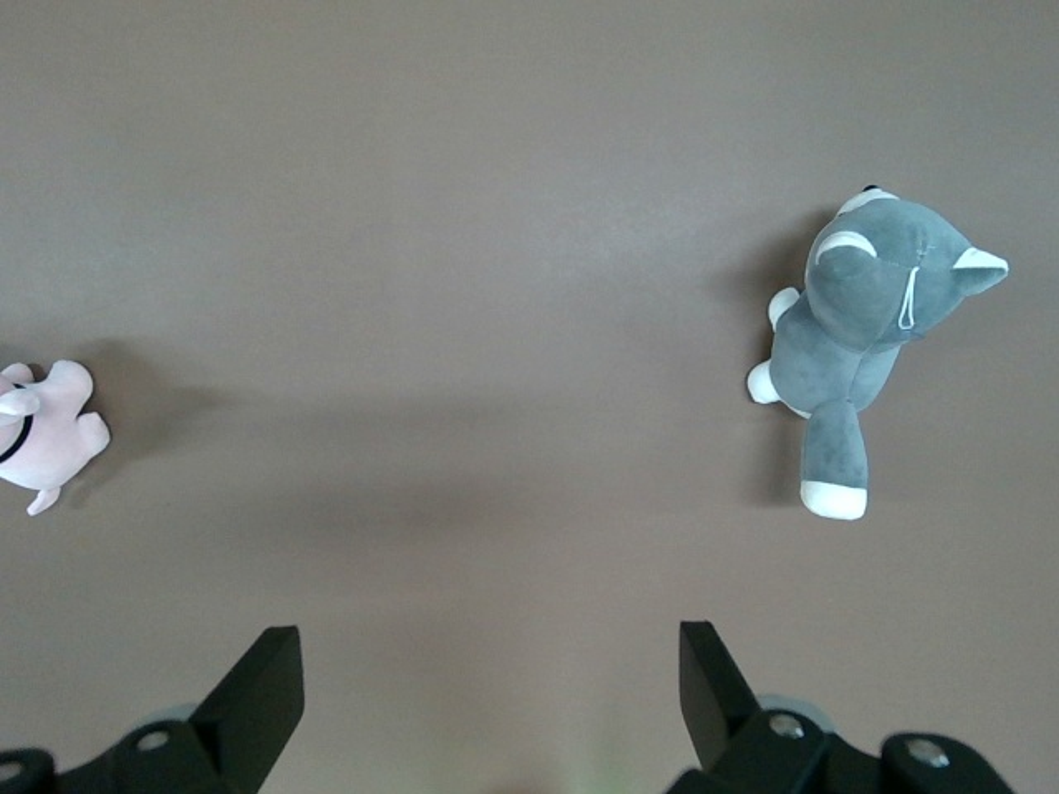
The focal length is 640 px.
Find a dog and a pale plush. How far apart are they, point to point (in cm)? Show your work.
Dog: at (861, 313), depth: about 48.3 cm
Pale plush: at (42, 435), depth: about 56.9 cm
Difference across the image: about 69.6 cm
Depth difference = 56.9 - 48.3 = 8.6 cm
Distance = sqrt(difference across the image^2 + depth difference^2) = sqrt(69.6^2 + 8.6^2) = 70.1 cm
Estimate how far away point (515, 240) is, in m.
0.607
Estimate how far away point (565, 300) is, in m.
0.615
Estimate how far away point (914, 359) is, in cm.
62.2
